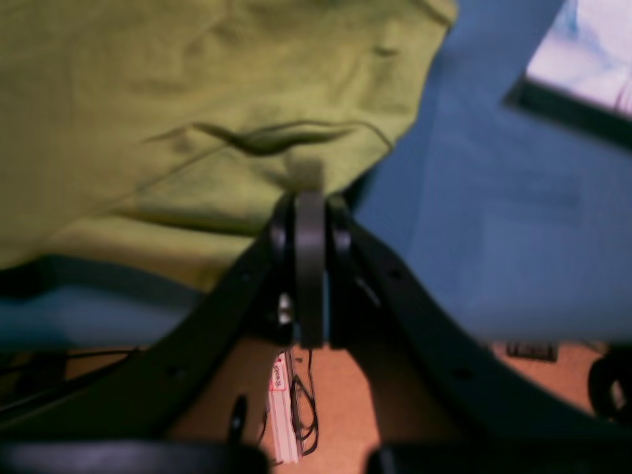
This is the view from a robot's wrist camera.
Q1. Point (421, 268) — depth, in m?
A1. About 0.161 metres.

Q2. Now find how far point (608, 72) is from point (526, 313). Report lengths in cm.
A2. About 10.3 centimetres.

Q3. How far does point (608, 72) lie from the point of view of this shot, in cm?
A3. About 14.2 centimetres.

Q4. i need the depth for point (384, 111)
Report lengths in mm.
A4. About 139 millimetres.

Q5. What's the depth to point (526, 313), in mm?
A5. About 150 millimetres.

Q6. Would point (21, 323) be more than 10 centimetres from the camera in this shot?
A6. Yes.

